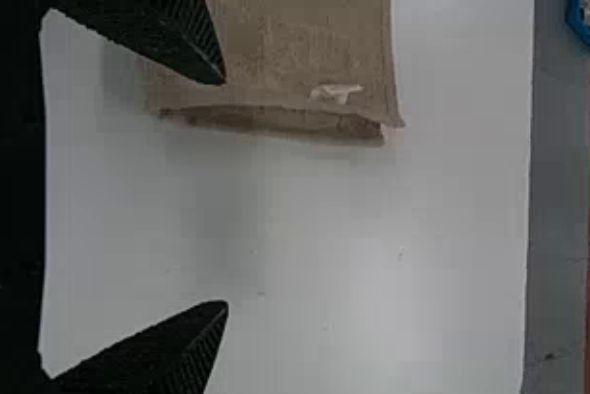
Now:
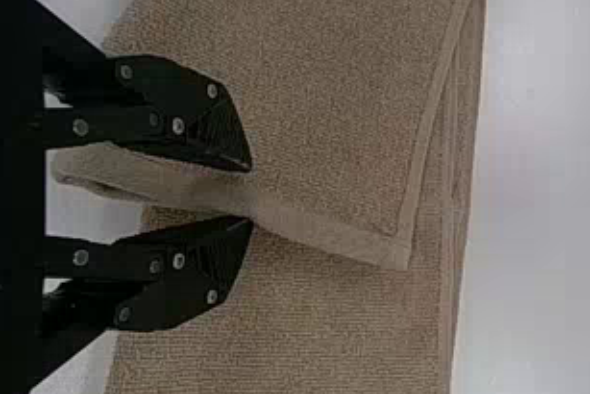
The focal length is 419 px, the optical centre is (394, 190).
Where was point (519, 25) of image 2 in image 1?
out of view
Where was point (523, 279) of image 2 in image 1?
out of view
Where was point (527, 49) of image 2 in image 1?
out of view
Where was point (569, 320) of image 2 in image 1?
out of view
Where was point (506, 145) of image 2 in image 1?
out of view
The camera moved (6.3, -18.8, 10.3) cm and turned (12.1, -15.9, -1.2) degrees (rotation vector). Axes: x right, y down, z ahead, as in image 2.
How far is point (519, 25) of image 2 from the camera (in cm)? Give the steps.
Match in image 1: out of view, so can't triangulate
Depth ≈ 31.2 cm
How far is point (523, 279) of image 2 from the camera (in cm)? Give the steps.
Match in image 1: out of view, so can't triangulate
Depth ≈ 26.9 cm
